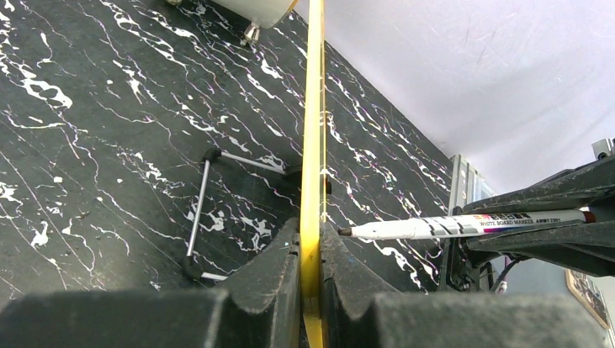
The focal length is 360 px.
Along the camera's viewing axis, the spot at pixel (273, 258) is 9.8 cm out.
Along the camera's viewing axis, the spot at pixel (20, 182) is 29.6 cm out.
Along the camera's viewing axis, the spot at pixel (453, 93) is 77.9 cm out.
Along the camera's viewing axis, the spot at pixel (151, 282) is 31.2 cm out.
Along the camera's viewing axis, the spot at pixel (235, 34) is 59.0 cm out.
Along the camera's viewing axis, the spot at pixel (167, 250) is 33.5 cm out.
